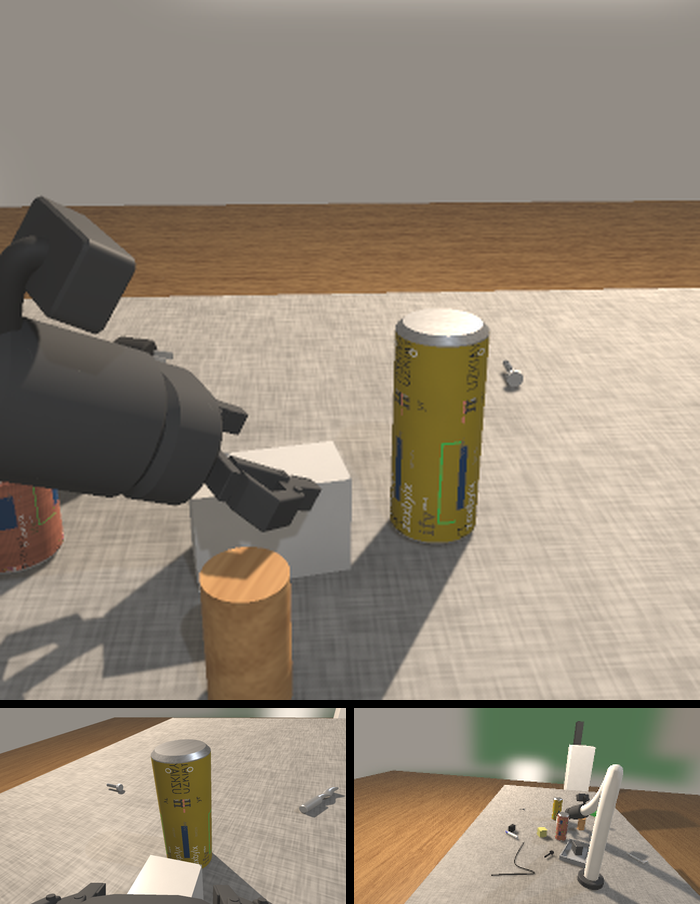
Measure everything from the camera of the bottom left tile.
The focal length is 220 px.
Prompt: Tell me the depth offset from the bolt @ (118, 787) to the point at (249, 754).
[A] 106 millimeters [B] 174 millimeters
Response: [A] 106 millimeters

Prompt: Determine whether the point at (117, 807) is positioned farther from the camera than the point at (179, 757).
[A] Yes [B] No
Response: [A] Yes

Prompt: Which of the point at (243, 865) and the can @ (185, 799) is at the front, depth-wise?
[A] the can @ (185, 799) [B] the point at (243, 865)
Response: [A] the can @ (185, 799)

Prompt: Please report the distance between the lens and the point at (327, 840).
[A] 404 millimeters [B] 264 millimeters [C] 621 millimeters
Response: [B] 264 millimeters

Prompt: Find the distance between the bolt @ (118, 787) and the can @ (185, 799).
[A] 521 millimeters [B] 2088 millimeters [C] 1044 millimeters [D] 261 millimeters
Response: [D] 261 millimeters

